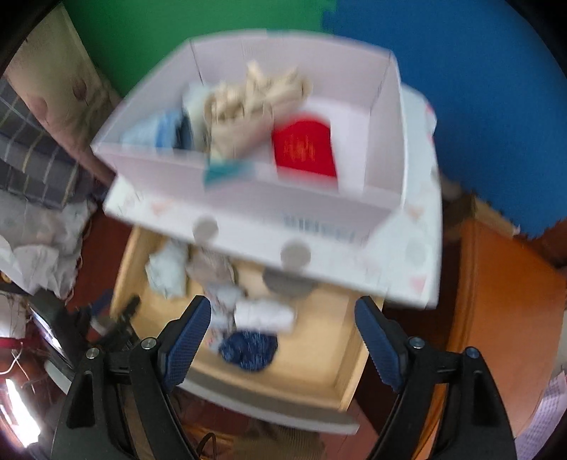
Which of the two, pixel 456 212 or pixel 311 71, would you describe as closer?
pixel 311 71

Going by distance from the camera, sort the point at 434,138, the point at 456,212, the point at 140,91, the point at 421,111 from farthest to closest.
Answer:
the point at 456,212, the point at 434,138, the point at 421,111, the point at 140,91

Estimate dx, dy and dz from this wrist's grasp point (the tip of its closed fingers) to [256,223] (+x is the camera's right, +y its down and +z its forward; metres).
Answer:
(-0.025, -0.051, 0.080)

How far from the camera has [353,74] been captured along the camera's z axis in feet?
0.70

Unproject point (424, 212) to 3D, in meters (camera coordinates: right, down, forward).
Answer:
(0.172, -0.030, 0.219)

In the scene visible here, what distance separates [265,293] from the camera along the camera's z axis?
31.5cm

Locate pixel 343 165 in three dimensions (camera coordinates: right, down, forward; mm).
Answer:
(73, -85, 238)

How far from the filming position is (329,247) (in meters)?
0.21

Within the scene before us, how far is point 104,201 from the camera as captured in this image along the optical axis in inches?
30.64

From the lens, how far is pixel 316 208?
6.13 inches

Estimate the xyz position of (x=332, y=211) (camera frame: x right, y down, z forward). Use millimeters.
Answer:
(36, -19, 151)

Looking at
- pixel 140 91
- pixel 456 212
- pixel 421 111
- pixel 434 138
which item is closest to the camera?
pixel 140 91

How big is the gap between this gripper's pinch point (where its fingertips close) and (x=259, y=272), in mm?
202

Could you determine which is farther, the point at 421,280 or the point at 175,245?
the point at 175,245

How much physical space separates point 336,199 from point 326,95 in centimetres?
22.3

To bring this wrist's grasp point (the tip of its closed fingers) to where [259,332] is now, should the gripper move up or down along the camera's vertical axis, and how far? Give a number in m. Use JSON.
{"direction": "down", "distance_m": 0.095}

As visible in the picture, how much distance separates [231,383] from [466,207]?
75.5cm

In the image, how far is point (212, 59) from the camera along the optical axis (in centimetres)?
23.1

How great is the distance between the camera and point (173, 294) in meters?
0.32

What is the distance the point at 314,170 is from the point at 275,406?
287mm

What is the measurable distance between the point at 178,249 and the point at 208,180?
223 millimetres

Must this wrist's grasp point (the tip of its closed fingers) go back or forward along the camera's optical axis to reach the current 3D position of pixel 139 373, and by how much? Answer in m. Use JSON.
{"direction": "back", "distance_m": 0.081}

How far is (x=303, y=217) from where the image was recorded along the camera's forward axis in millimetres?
177

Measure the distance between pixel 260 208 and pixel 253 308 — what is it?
0.15m

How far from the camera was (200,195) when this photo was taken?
0.19 metres

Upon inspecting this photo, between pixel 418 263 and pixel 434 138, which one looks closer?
pixel 418 263

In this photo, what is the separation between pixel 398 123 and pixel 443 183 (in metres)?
0.53
